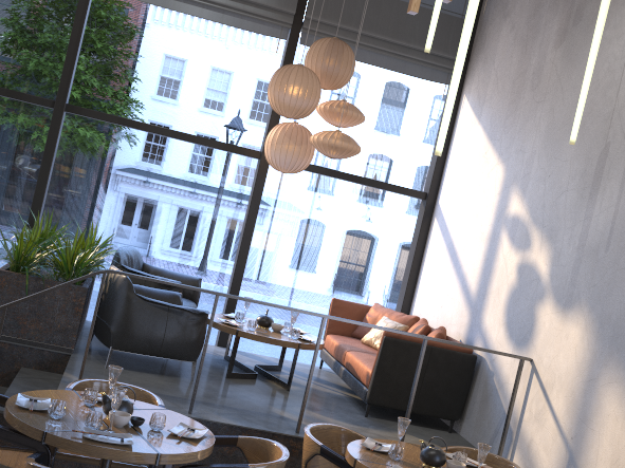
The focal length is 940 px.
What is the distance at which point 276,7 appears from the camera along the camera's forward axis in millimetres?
9443

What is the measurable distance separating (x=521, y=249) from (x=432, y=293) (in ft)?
6.61

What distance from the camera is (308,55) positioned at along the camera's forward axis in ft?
28.0

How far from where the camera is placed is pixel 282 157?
27.9ft

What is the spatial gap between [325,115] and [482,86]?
1.74 m

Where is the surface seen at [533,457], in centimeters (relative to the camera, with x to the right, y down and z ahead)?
(154, 156, 649)

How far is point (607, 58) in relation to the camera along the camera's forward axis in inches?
266

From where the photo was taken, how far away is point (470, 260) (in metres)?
8.55

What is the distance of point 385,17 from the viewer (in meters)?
9.69

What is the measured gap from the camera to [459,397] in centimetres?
776

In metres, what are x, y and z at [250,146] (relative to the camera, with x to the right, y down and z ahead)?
(-1.77, -2.49, 26.72)

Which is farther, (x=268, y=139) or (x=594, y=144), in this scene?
(x=268, y=139)

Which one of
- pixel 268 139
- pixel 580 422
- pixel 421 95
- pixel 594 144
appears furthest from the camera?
pixel 421 95

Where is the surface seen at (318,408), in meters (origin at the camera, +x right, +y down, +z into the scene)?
(0.05, 1.42, 7.62)

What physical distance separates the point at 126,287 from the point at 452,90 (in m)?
3.48

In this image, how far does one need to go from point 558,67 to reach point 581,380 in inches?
109

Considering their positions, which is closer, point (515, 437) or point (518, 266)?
point (515, 437)

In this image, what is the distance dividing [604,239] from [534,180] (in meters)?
1.42

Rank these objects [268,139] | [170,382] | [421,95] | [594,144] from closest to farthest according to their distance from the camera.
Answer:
[594,144], [170,382], [268,139], [421,95]

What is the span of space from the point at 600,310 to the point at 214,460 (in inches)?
109

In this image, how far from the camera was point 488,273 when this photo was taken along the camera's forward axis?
805cm

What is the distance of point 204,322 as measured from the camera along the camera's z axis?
24.7 feet
